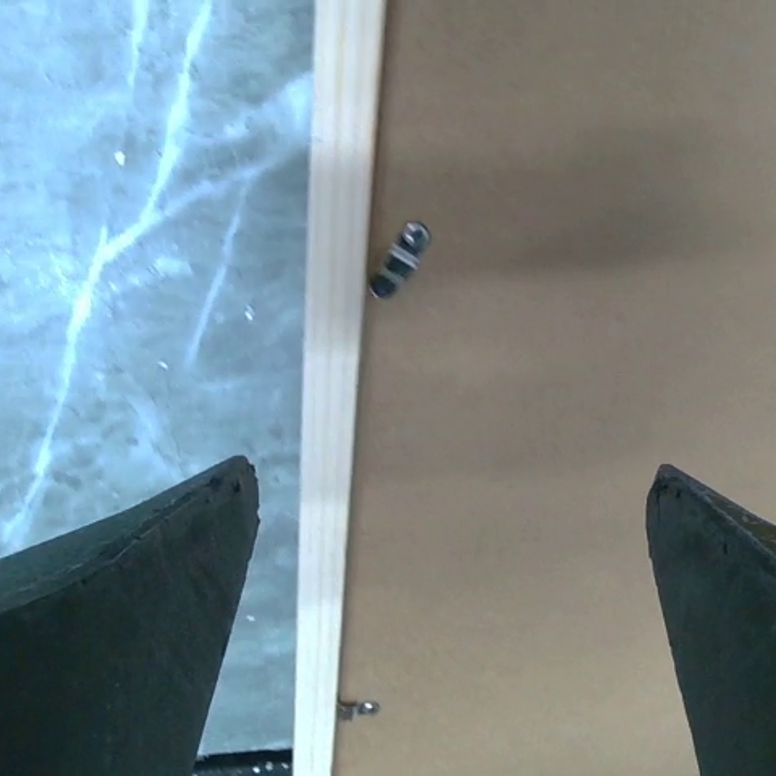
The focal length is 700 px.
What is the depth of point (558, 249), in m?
0.21
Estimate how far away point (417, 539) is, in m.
0.25
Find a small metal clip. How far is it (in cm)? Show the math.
Pixel: (398, 267)
Edges: (378, 298), (425, 224)
Size in pixels = √((425 − 378)² + (298 − 224)²) = 88 px
True size ≈ 2.5 cm
Distance = focal length × true size / size in pixels = 700 × 2.5 / 88 = 19.9 cm
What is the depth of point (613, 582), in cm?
28.3
